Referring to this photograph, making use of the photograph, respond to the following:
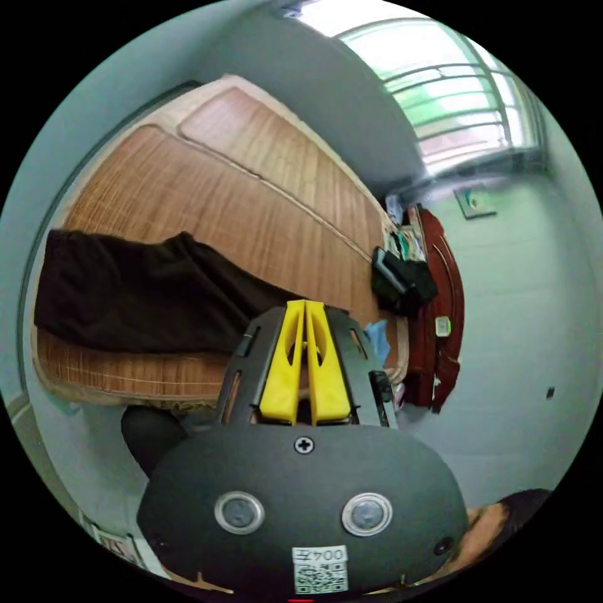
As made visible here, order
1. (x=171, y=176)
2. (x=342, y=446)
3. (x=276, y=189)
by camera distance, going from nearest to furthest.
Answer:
(x=342, y=446) → (x=171, y=176) → (x=276, y=189)

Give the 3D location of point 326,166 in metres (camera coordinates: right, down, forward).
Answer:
(0.160, -1.029, 1.036)

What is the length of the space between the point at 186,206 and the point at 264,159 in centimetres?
46.8

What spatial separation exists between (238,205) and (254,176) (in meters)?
0.191

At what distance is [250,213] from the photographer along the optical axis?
587mm

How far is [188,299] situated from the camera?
16.03 inches

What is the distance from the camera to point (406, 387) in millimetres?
1670

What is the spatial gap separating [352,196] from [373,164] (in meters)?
1.288

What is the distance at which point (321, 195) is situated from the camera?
3.058ft

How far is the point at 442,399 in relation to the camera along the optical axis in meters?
1.424

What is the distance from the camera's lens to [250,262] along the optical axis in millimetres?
581

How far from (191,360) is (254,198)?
1.997 ft

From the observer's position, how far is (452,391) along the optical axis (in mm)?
1465

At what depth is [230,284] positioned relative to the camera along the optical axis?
1.624 ft

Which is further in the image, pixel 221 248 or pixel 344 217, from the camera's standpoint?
pixel 344 217

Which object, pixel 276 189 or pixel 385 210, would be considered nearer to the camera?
pixel 276 189

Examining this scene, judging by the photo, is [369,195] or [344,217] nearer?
[344,217]

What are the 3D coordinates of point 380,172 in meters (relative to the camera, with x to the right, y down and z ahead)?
(1.060, -1.906, 1.921)

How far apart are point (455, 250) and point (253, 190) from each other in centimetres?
253.7

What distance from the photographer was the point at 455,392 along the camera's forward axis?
1448 millimetres

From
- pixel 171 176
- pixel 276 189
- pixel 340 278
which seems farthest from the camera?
pixel 340 278

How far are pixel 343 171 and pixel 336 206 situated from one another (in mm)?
527

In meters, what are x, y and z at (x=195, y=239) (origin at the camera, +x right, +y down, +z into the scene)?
(-0.323, -0.202, 0.440)
